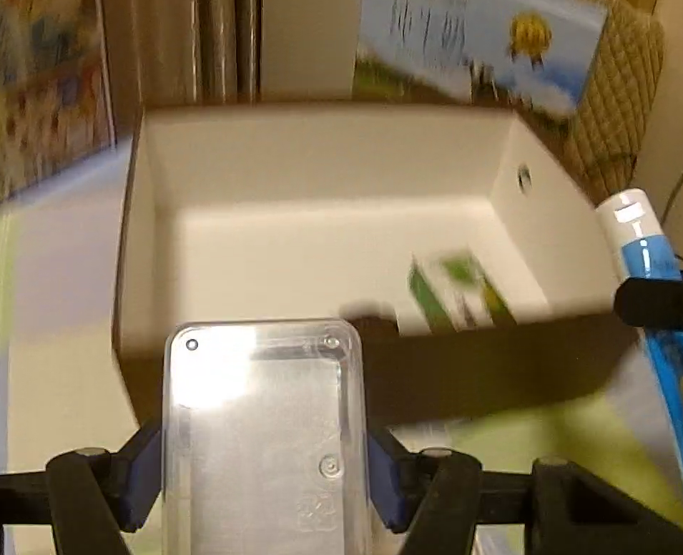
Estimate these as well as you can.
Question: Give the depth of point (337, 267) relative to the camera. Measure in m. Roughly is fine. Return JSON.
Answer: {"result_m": 0.45}

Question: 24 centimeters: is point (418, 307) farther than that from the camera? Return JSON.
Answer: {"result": true}

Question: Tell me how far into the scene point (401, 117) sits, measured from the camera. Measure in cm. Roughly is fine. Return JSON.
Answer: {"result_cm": 45}

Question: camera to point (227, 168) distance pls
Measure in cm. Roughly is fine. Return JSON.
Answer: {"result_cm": 45}

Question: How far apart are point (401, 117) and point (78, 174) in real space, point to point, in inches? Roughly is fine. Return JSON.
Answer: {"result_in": 13}

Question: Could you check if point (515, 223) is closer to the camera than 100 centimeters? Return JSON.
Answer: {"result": true}

